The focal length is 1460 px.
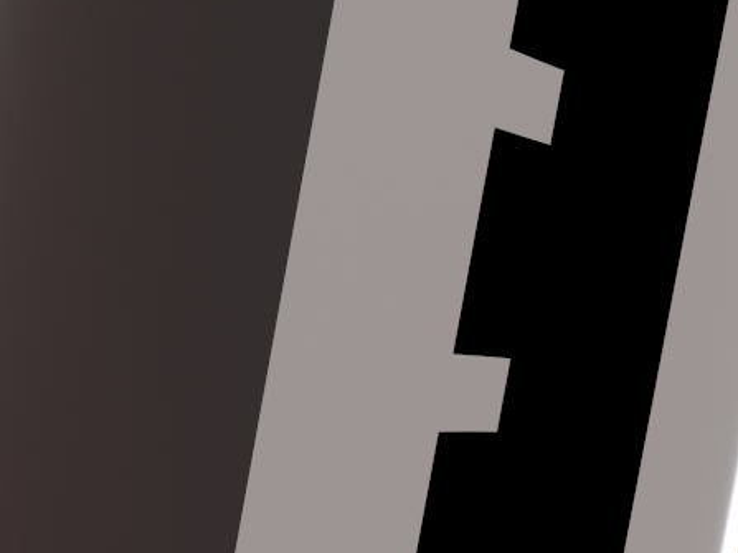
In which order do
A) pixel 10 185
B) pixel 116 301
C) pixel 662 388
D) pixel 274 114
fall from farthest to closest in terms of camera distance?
pixel 662 388 → pixel 10 185 → pixel 116 301 → pixel 274 114

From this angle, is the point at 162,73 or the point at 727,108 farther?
the point at 727,108

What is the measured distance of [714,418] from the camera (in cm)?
241

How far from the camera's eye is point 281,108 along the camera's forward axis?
1443mm

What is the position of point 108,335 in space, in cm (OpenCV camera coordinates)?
(-28, 6, 155)

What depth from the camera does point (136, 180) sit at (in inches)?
60.8

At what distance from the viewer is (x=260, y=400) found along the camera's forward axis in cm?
143

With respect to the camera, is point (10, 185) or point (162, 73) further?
point (10, 185)

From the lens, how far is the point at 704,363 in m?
2.34

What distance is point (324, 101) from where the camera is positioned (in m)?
1.43

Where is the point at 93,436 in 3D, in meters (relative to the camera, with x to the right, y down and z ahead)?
(-0.30, 0.17, 1.55)

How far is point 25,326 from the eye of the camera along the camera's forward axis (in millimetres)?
1623

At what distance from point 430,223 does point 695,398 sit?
34.5 inches

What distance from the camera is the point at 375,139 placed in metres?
1.51

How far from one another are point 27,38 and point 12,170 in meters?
0.15

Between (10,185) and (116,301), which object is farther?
(10,185)

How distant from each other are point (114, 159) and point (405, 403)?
421 mm

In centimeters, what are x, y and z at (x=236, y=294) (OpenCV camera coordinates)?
(-13, 2, 146)

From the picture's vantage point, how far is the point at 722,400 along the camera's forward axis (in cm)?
243

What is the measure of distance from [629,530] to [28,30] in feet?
3.81

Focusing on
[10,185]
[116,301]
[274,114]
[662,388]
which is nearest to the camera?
[274,114]

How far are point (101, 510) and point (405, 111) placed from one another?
0.53 m

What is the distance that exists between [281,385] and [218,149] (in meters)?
0.25
